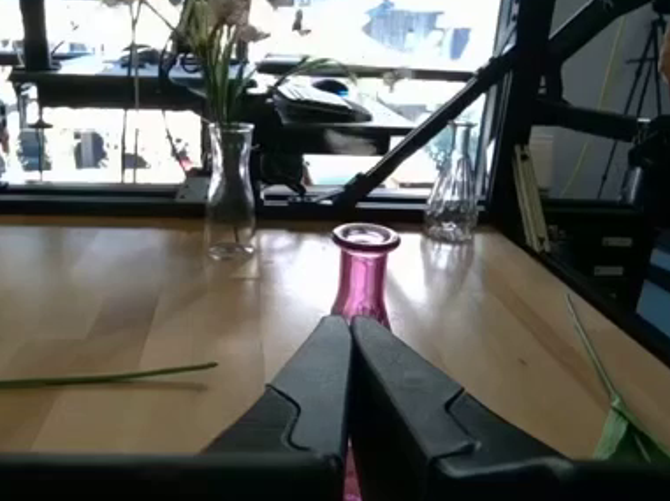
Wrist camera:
Robot, how far forward along the approach axis is the stem @ column 4, row 384 from your fingertips?
~243 mm.
The stem @ column 4, row 384 is to the right of the end effector, true?
No.
My hand camera: how far up or down to the stem @ column 4, row 384 from my aim?
177 mm down.
